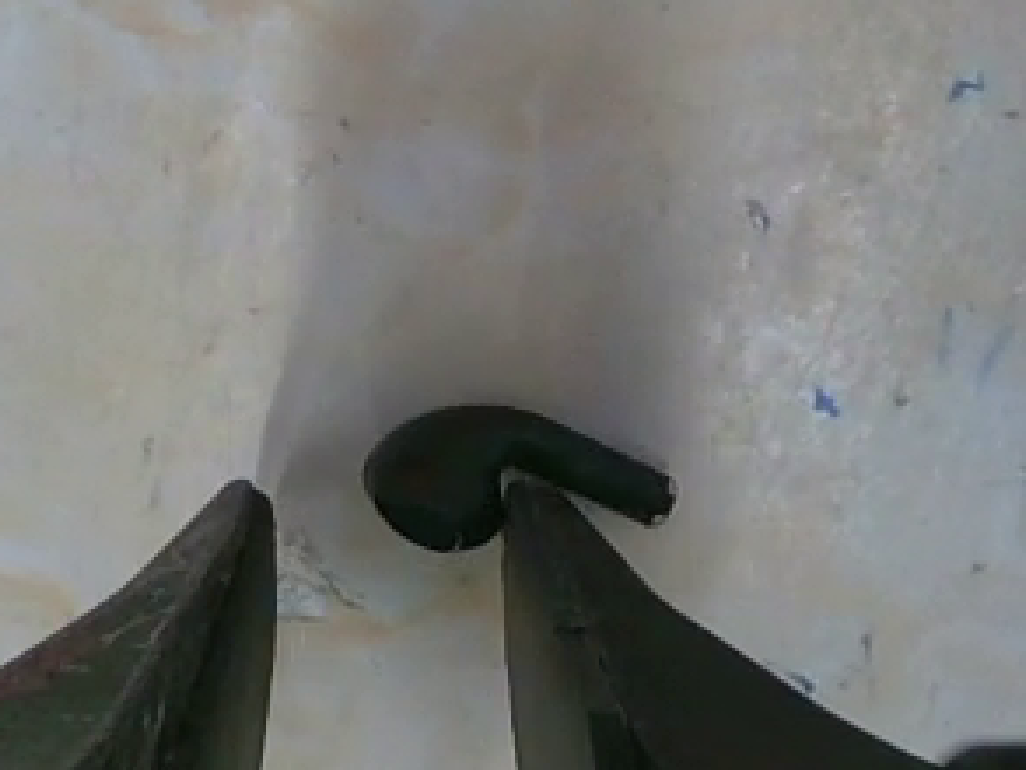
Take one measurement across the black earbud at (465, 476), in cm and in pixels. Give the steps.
Real size: about 2.8 cm
Edges: (370, 490), (626, 455)
Apparent size = sqrt((626 - 370)^2 + (490 - 455)^2) = 258 px
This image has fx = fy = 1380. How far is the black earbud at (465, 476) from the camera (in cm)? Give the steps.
Depth = focal length * real size / apparent size = 1380 * 2.8 / 258 = 15.0 cm
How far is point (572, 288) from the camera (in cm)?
14.4
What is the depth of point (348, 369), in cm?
14.9
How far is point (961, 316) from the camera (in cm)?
14.2
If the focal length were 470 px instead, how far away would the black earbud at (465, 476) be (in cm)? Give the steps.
Depth = focal length * real size / apparent size = 470 * 2.8 / 258 = 5.1 cm
